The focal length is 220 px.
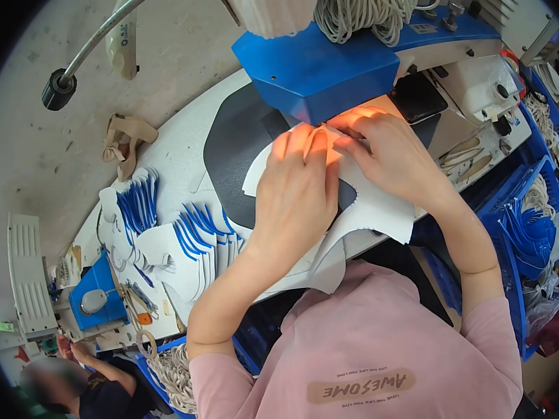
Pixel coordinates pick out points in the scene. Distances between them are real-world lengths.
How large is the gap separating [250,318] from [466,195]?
1030 mm

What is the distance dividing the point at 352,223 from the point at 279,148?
102 millimetres

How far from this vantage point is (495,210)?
37.0 centimetres

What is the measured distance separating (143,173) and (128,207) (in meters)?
0.103

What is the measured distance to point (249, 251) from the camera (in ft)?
0.654

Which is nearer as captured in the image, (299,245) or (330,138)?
(299,245)

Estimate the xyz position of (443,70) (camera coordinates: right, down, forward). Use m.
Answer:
(0.193, -0.173, 0.159)

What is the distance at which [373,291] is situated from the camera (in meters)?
0.338

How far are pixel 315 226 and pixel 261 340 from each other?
2.216 feet

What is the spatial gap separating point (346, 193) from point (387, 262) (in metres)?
0.359

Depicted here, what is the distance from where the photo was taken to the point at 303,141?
0.651 ft

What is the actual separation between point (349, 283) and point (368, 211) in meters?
0.261

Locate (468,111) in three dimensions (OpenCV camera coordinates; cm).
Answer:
(24.7, -13.7, 17.9)

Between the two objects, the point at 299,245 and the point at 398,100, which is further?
the point at 398,100

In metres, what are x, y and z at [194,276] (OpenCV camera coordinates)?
(-0.180, 0.137, 0.408)

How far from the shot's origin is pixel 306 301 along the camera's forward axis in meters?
0.417

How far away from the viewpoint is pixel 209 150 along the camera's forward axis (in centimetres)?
27.1

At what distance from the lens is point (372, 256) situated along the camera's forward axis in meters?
0.483

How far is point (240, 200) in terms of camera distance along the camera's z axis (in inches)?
9.97

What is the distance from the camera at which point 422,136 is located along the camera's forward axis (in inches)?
8.26
